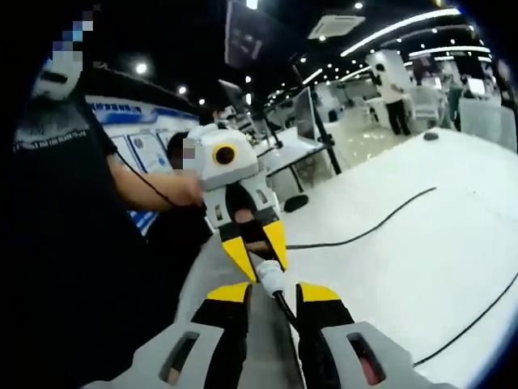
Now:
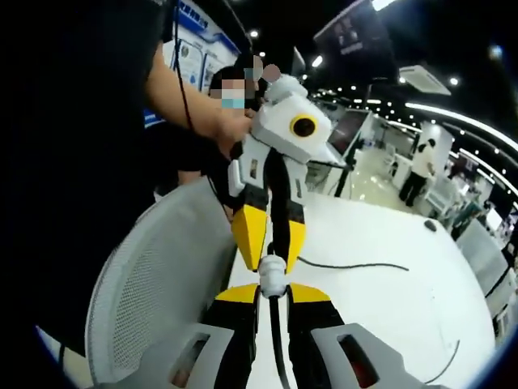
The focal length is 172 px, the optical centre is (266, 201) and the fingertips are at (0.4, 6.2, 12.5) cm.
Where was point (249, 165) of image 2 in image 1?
[214, 213]
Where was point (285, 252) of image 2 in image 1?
[274, 253]
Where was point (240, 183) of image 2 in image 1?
[215, 230]
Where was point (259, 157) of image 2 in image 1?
[219, 200]
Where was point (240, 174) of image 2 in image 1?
[212, 224]
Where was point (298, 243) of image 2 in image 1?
[280, 240]
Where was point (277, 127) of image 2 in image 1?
[210, 171]
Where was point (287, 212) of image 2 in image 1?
[261, 221]
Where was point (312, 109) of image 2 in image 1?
[221, 137]
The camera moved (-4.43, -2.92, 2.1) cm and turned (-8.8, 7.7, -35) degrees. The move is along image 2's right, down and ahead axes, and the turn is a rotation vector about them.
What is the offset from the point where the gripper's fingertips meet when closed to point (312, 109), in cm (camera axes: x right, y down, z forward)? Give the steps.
In image 1: (221, 137)
Lens distortion: too large to triangulate
Depth by eye ~ 13.6 cm
Right of the camera ~ 4.2 cm
Down from the camera ~ -8.3 cm
Offset = (right, down, depth) - fingertips = (4.2, -8.3, 13.6) - (0.4, 6.2, 12.5) = (3.8, -14.5, 1.1) cm
Between the fingers? no
